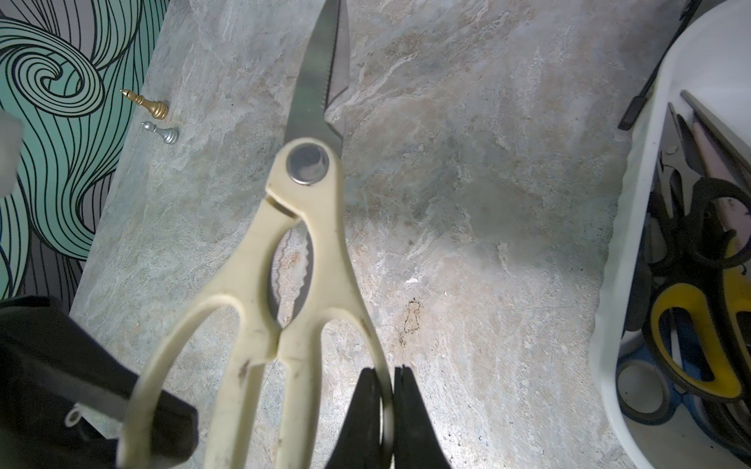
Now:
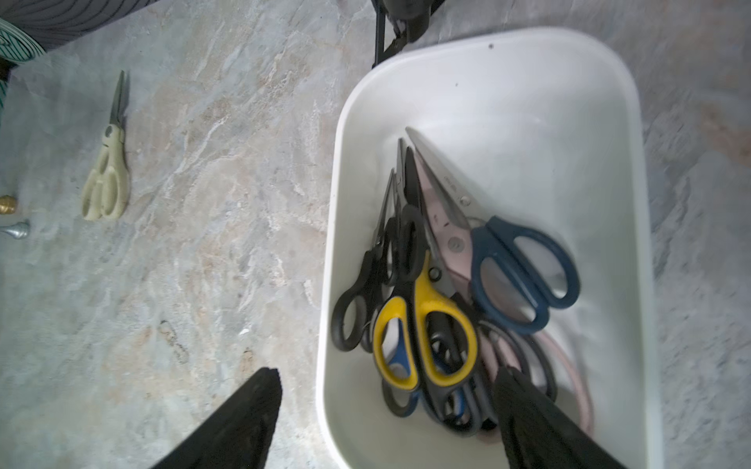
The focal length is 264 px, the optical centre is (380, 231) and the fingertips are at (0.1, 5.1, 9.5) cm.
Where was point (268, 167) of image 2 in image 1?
[464, 113]
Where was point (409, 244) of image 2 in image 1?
[701, 225]
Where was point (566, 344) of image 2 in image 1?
out of view
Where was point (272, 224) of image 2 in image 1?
[461, 174]
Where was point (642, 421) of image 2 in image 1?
out of view
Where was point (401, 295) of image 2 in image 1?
[692, 283]
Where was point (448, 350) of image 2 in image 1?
out of view
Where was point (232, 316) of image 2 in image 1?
[398, 262]
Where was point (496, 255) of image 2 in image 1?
out of view
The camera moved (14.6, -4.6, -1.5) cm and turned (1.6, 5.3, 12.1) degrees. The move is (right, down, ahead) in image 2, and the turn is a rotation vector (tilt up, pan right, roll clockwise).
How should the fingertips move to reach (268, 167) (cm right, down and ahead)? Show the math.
Match in image 1: (464, 113)
Lens distortion: small
Without the rotation = (464, 113) rotated by (-1.6, -5.3, -12.1) degrees = (412, 112)
Shift in x = 412 - 268 = 144 px
Pixels from centre = 412 - 380 = 32 px
Depth = (focal length × move right - pixels from centre × move ahead) / shift = (264 × 14.6 - 32 × (-1.5)) / 144 = (3854.4 - (-48)) / 144 = 3902.4 / 144 = 27.1 cm
Right of the camera ≈ -11.6 cm
Down from the camera ≈ -6.1 cm
Offset = (right, down, depth) - fingertips = (-11.6, -6.1, 27.1) - (0.1, 5.1, 9.5) = (-11.7, -11.2, 17.6) cm
Between the fingers? no
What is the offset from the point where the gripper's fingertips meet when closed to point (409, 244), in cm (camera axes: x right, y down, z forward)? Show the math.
Match in image 1: (701, 225)
Lens distortion: small
Without the rotation = (701, 225) rotated by (-1.6, -5.3, -12.1) degrees = (639, 174)
Shift in x = 639 - 409 = 230 px
Pixels from centre = 639 - 380 = 259 px
Depth = (focal length × move right - pixels from centre × move ahead) / shift = (264 × 14.6 - 259 × (-1.5)) / 230 = (3854.4 - (-388.5)) / 230 = 4242.9 / 230 = 18.4 cm
Right of the camera = (x - centre x) × depth / focal length = (409 - 380) × 18.4 / 264 = 2.0 cm
Down from the camera = (y - centre y) × depth / focal length = (244 - 231) × 18.4 / 264 = 0.9 cm
Offset = (right, down, depth) - fingertips = (2.0, 0.9, 18.4) - (0.1, 5.1, 9.5) = (1.9, -4.2, 8.9) cm
Between the fingers? no
